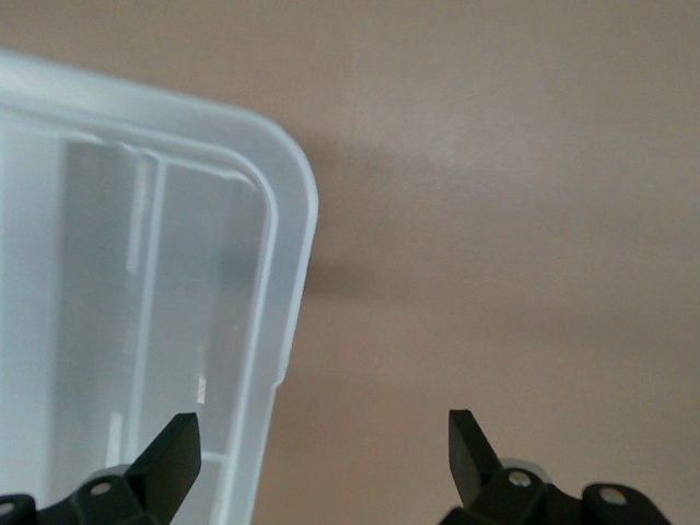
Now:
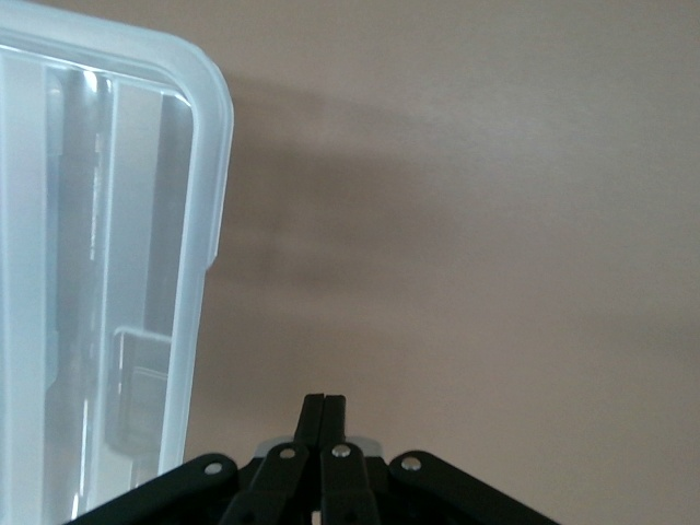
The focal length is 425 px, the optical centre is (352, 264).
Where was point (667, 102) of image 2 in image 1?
[675, 148]
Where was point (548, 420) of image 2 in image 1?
[564, 454]
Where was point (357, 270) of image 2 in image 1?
[374, 321]
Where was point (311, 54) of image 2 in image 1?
[323, 96]
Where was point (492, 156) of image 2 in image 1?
[513, 202]
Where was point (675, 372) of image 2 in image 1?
[679, 398]
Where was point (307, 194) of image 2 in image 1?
[320, 244]
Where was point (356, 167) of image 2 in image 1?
[373, 215]
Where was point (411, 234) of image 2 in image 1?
[431, 282]
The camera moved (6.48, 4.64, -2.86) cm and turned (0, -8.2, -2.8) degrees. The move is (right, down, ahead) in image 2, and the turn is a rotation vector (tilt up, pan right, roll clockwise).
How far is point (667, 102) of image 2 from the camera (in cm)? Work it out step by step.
Match in image 1: (675, 148)
Lens distortion: small
Without the rotation = (675, 148) rotated by (0, 8.2, 2.8) degrees = (790, 152)
Parallax in x = 790 − 667 = 123 px
Pixels from centre = 790 − 352 = 438 px
Depth = (focal length × move right − pixels from centre × move ahead) ÷ parallax = (425 × 6.48 − 438 × (-2.86)) ÷ 123 = (2754 − (-1252.68)) ÷ 123 = 4006.68 ÷ 123 = 32.6 cm
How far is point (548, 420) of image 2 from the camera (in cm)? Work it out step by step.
Match in image 1: (564, 454)
Lens distortion: small
Without the rotation = (564, 454) rotated by (0, 8.2, 2.8) degrees = (636, 483)
Parallax in x = 636 − 548 = 88 px
Pixels from centre = 636 − 352 = 284 px
Depth = (focal length × move right − pixels from centre × move ahead) ÷ parallax = (425 × 6.48 − 284 × (-2.86)) ÷ 88 = (2754 − (-812.24)) ÷ 88 = 3566.24 ÷ 88 = 40.5 cm
